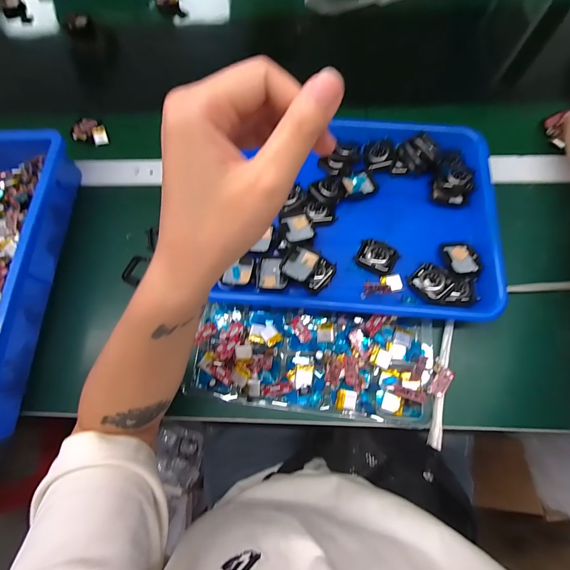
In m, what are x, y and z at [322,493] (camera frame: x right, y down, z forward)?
(0.041, 0.228, 0.333)

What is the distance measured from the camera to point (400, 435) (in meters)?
0.398

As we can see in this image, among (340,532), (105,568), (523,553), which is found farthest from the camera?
(523,553)

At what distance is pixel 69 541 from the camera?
18.5 centimetres

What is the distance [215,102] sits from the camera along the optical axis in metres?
0.125

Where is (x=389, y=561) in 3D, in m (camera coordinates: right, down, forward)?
(0.080, 0.212, 0.232)

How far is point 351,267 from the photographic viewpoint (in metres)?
0.346

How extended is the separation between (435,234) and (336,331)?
161 millimetres

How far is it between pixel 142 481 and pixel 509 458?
78.1cm

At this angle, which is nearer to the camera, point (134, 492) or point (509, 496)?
point (134, 492)

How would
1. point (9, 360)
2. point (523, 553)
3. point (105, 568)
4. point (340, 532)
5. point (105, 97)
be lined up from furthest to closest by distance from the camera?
point (105, 97)
point (523, 553)
point (9, 360)
point (340, 532)
point (105, 568)

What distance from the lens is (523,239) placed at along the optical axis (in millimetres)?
370

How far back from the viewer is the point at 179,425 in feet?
2.647

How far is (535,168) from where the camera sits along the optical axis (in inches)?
15.31

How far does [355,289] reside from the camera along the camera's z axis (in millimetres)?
339

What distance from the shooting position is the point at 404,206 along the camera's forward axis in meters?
0.363

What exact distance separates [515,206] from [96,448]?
0.516 metres

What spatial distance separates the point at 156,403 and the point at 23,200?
30.3 centimetres

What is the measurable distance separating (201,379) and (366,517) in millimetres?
208

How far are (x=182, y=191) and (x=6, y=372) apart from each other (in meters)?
0.324

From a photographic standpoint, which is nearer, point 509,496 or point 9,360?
point 9,360

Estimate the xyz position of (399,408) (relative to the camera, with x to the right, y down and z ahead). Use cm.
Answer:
(11.6, 12.6, 30.8)

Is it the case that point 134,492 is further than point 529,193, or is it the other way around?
point 529,193
